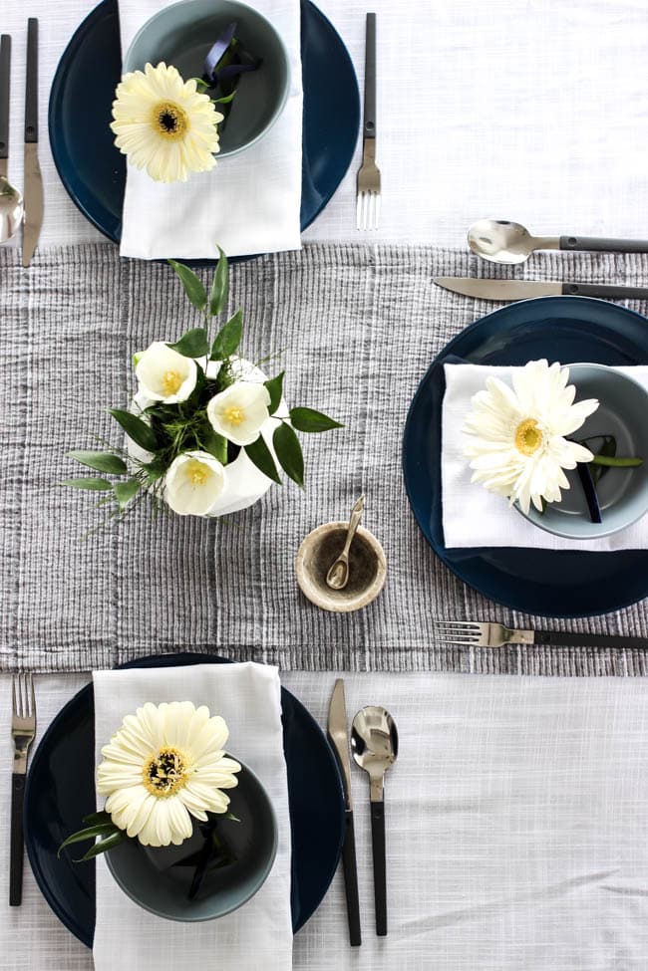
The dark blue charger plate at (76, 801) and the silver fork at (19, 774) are 5.9 centimeters apart.
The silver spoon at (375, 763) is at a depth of 108.8 centimeters.
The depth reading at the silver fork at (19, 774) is 109.0 centimeters.
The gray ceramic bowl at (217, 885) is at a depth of 102.3 centimeters.
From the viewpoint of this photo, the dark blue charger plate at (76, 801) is 107.0 centimeters away.
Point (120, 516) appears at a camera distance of 111.1 centimeters.
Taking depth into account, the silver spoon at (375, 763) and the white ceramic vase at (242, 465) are 29.5 centimeters apart.
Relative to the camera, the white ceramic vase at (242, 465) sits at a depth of 97.5 centimeters.
